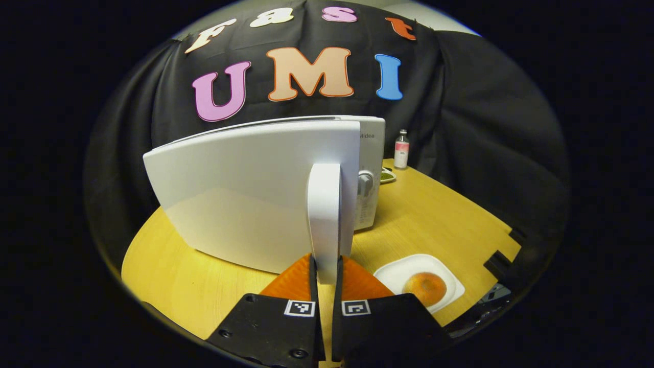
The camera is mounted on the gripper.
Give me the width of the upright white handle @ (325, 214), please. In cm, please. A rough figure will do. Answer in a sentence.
Side to side, the width of the upright white handle @ (325, 214) is about 2 cm.
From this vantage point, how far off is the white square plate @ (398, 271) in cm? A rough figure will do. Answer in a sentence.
The white square plate @ (398, 271) appears at a camera distance of 22 cm.
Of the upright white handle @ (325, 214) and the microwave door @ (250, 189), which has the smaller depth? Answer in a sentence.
Between the upright white handle @ (325, 214) and the microwave door @ (250, 189), the lens is nearest to the upright white handle.
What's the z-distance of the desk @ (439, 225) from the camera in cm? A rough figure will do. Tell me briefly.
The scene depth at the desk @ (439, 225) is 32 cm.
